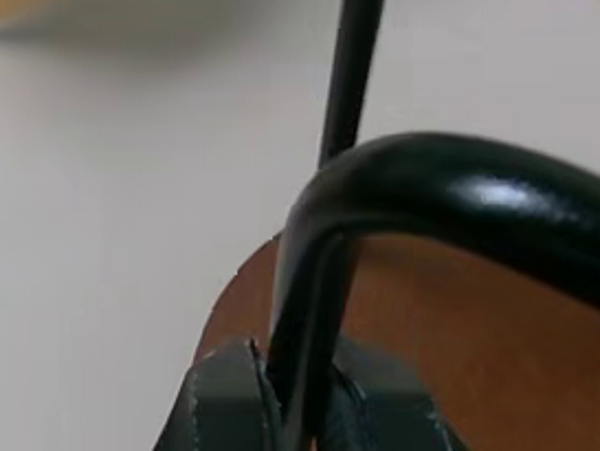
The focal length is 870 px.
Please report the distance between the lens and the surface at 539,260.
Roughly 0.059 metres.

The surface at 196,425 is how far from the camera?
Roughly 0.073 metres.

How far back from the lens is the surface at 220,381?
Roughly 0.080 metres.

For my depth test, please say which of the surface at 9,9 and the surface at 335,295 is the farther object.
The surface at 9,9.

